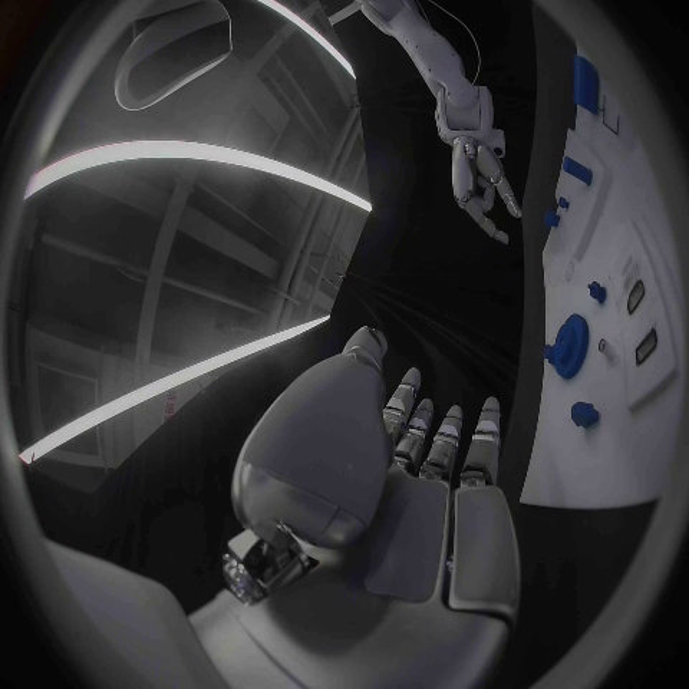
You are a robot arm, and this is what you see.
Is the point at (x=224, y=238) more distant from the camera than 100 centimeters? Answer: yes
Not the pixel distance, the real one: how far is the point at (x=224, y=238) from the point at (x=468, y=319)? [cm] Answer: roughly 242 centimeters
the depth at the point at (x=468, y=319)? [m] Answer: roughly 1.01 meters
